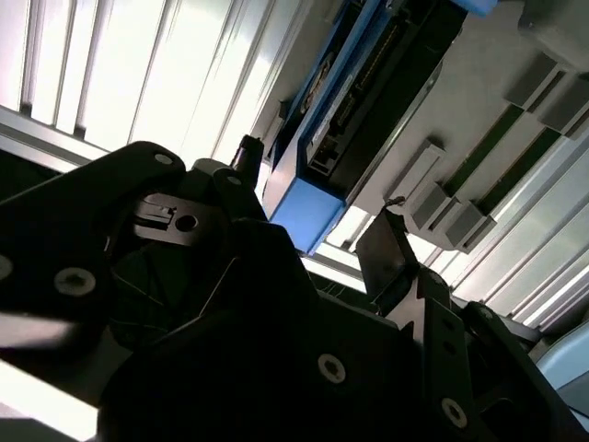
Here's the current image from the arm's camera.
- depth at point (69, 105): 269mm.
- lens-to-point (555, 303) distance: 368mm.
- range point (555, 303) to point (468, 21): 296mm.
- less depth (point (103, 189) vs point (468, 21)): Point (103, 189).
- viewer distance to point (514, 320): 382mm.
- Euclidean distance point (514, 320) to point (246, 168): 380mm.
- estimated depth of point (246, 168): 126mm.
